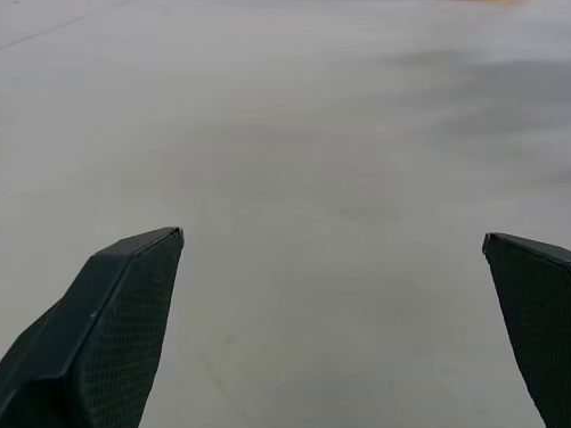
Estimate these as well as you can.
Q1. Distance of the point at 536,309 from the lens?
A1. 7.9 centimetres

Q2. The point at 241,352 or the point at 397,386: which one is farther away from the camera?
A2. The point at 241,352

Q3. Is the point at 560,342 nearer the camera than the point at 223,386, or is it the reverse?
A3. The point at 560,342

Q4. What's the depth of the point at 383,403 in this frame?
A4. 10.9 centimetres

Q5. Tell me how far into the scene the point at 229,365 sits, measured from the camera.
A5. 13.1 centimetres

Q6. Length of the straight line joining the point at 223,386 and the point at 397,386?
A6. 4.7 centimetres

